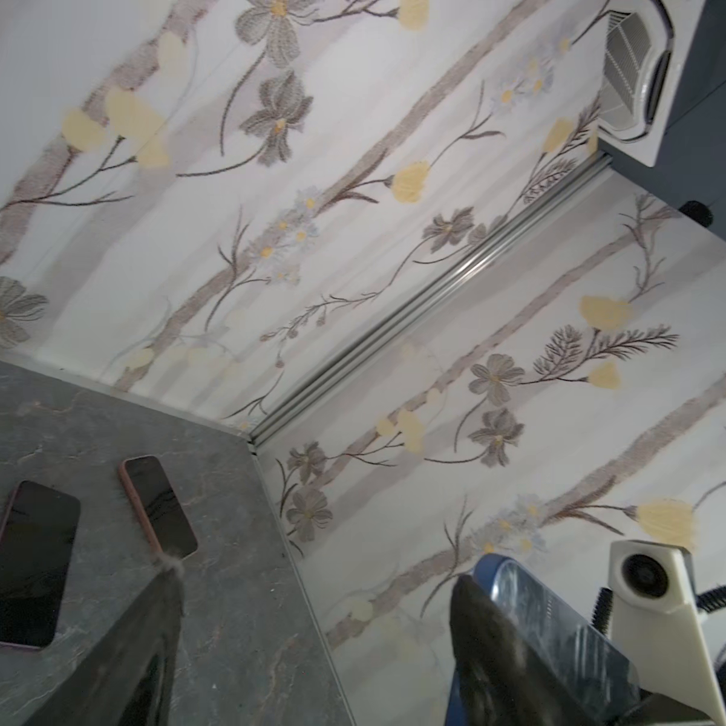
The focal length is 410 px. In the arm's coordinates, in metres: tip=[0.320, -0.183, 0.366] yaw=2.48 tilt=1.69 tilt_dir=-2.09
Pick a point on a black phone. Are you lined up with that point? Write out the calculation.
Black phone: at (23, 581)
Going straight down, the gripper lands: left of the picture
Offset right in the picture ~ -0.005 m, ignoring height (the point only appears right of the landing spot because of the viewpoint)
Offset up in the picture ~ 0.232 m
Picture right, in the arm's axes = (cos(yaw), sin(yaw)) = (cos(2.48), sin(2.48)) = (-0.789, 0.614)
Picture up, in the arm's axes = (-sin(yaw), cos(yaw)) = (-0.614, -0.789)
Move = offset right * picture right + offset up * picture up = -0.005 * (-0.789, 0.614) + 0.232 * (-0.614, -0.789) = (-0.139, -0.186) m
Target = tip + move = (0.320, -0.183) + (-0.139, -0.186) = (0.181, -0.369) m
Length of the move = sqrt((-0.139)**2 + (-0.186)**2) = 0.232 m
Lined up (within 0.02 m)? 0.232 >= 0.02, so no
